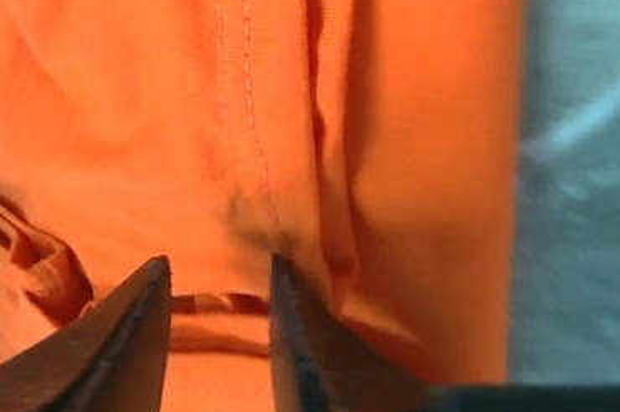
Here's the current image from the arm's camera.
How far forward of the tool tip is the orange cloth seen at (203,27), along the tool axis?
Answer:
0.027 metres
